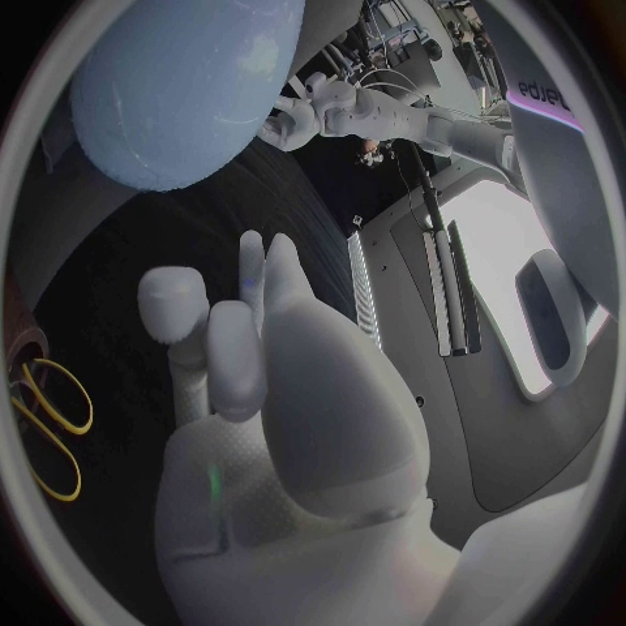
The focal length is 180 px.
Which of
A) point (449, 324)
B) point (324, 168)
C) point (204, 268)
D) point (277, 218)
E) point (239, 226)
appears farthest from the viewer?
point (324, 168)

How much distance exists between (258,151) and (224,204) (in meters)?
0.975

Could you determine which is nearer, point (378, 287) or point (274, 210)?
point (274, 210)

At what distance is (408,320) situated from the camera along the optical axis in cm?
156.6

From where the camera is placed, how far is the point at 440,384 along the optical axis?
110.4 cm

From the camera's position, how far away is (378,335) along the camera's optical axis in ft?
5.813

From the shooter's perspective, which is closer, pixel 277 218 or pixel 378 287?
pixel 277 218

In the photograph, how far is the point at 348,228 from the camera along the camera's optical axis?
305.6cm

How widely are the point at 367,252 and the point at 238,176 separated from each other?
2078 mm

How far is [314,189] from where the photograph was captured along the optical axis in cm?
256.7

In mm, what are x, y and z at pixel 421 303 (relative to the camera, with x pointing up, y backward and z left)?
(73, -1516, -1121)

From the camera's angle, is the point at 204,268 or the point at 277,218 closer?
the point at 204,268

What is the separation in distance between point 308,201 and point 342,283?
94.0 cm

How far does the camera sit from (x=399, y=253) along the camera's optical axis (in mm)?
2007

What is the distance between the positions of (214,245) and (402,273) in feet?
6.270

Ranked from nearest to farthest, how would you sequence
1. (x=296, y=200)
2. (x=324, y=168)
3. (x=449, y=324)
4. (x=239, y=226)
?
1. (x=449, y=324)
2. (x=239, y=226)
3. (x=296, y=200)
4. (x=324, y=168)

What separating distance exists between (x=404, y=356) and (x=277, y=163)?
208.8cm

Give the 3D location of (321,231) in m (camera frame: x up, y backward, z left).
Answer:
(0.784, -2.030, -0.161)

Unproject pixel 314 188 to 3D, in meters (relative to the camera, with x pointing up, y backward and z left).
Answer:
(1.627, -2.599, -0.112)

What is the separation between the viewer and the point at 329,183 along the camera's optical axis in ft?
8.403

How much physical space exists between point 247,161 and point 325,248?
1105mm

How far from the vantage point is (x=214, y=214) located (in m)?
0.789

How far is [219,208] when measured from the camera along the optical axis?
32.82 inches
